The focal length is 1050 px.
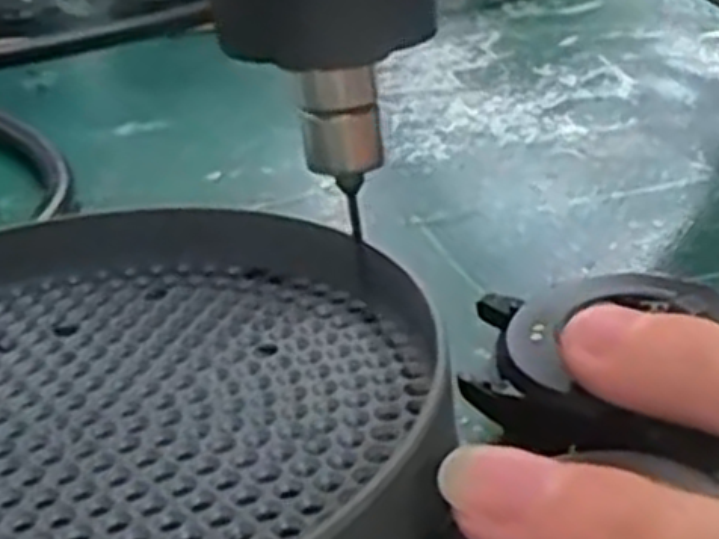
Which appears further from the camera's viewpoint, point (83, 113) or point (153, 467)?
point (83, 113)

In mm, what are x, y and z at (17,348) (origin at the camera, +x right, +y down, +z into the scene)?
(-57, 14, 192)

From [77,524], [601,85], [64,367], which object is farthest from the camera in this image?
[601,85]

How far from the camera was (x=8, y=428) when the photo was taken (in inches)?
6.75

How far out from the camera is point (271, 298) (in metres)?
0.198

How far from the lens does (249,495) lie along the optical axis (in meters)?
0.149

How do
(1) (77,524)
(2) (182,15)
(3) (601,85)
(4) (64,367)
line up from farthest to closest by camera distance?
(2) (182,15) → (3) (601,85) → (4) (64,367) → (1) (77,524)

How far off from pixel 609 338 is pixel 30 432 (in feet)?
0.291

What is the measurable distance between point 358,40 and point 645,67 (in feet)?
0.580

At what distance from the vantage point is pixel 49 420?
0.172 m

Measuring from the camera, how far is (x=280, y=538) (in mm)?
140

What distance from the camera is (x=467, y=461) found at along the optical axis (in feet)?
0.423

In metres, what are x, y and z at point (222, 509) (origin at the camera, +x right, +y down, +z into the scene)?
(-0.018, 0.033, 0.147)

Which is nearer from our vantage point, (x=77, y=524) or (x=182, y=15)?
(x=77, y=524)

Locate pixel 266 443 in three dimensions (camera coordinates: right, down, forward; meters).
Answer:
(-0.013, 0.026, 0.159)

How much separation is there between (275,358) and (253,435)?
0.81 inches

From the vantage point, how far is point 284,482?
0.150m

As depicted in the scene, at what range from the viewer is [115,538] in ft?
0.474

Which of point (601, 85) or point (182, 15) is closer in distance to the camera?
point (601, 85)

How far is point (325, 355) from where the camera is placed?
17.7 cm

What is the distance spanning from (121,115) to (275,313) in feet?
0.473
